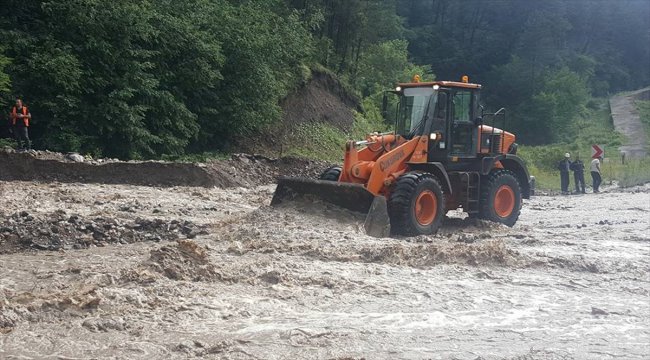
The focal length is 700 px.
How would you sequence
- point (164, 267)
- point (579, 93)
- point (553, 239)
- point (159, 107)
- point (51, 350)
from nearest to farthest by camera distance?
point (51, 350) → point (164, 267) → point (553, 239) → point (159, 107) → point (579, 93)

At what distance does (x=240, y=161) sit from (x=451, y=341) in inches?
643

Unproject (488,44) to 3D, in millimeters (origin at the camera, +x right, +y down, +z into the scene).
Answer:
(18053, -14961, 77625)

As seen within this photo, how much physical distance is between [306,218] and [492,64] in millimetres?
66714

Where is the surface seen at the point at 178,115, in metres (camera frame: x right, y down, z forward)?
(-4.78, -2.10, 22.94)

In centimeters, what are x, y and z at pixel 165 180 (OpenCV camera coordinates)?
(-420, 1, 1850)

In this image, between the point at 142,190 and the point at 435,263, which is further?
the point at 142,190

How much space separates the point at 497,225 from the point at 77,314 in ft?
31.4

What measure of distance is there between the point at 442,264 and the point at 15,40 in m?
14.6

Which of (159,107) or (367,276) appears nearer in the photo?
(367,276)

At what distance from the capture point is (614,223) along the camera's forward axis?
1608cm

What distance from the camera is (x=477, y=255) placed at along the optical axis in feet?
35.1

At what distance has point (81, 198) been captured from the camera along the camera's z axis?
1459cm

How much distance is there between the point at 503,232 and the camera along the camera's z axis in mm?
13992

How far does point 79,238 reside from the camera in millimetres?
10875

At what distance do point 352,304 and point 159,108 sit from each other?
15806 mm

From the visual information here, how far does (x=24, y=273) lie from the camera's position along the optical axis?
29.6 ft

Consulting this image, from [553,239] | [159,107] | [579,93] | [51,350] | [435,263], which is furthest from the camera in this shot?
[579,93]

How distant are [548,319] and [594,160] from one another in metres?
21.7

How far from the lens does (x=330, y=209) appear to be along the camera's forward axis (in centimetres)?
1239

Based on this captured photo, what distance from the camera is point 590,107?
248ft

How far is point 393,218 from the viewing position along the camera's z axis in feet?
40.8
